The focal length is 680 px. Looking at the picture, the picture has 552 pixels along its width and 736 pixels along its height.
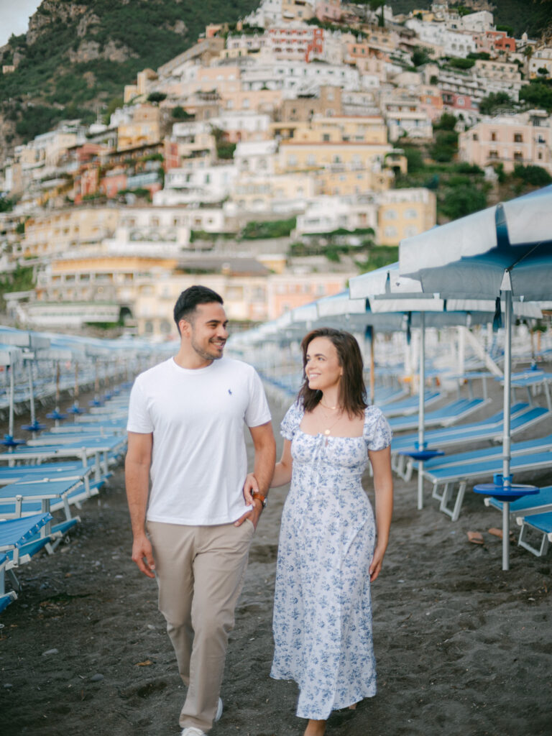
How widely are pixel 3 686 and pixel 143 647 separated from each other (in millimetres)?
653

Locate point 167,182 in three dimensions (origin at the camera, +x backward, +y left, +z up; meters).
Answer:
(-72.25, 11.57, 19.67)

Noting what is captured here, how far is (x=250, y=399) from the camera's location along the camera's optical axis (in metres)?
2.44

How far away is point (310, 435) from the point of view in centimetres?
235

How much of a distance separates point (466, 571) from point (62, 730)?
247cm

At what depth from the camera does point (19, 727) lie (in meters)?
2.53

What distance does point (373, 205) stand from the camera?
6328 centimetres

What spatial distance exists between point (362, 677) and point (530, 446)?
3784mm

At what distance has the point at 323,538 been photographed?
225 centimetres

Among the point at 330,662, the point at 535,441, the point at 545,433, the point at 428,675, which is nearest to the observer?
the point at 330,662

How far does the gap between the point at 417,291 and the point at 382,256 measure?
56424mm

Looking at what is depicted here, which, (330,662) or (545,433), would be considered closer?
(330,662)

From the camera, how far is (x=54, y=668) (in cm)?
309

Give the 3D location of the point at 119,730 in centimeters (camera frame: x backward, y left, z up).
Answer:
(-251, 58, -134)

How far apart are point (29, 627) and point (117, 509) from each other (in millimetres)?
2825

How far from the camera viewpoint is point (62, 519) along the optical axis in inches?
235

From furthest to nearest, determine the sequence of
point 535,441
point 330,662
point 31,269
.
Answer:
point 31,269
point 535,441
point 330,662

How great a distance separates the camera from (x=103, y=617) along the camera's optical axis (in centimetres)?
374

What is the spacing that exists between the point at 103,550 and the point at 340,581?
10.9 ft

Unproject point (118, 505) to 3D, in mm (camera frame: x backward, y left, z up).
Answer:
(-6609, 1527, -1338)

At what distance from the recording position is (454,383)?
1448 centimetres

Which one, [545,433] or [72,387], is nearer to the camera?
[545,433]

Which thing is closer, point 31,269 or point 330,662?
point 330,662
